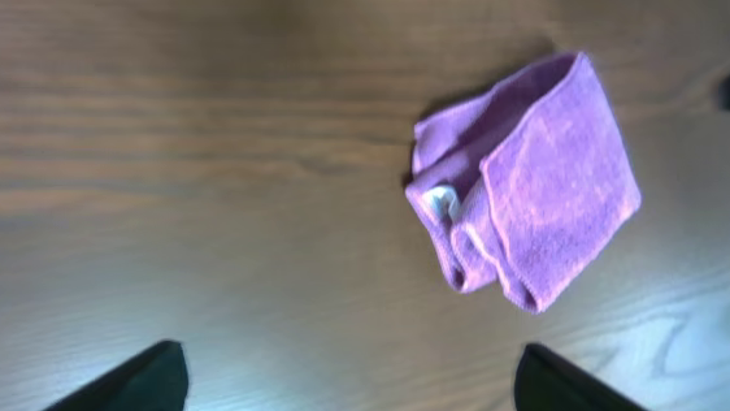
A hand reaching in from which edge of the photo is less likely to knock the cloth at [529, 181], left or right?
Left.
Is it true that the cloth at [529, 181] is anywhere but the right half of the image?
No.
